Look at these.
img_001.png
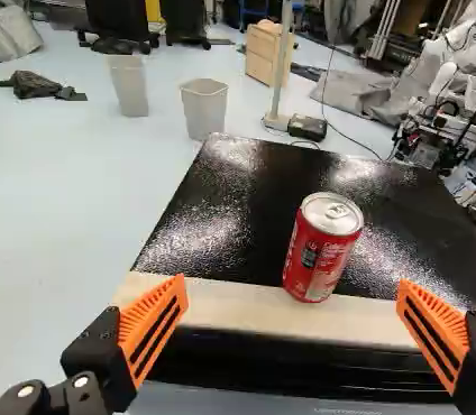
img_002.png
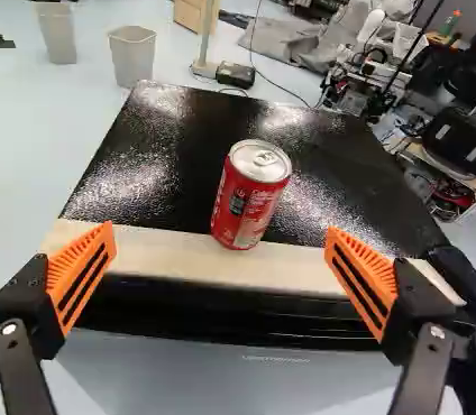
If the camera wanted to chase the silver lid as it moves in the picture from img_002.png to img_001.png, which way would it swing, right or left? right
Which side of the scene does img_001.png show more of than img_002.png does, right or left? left
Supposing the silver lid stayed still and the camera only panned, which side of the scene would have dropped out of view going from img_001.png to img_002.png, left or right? left
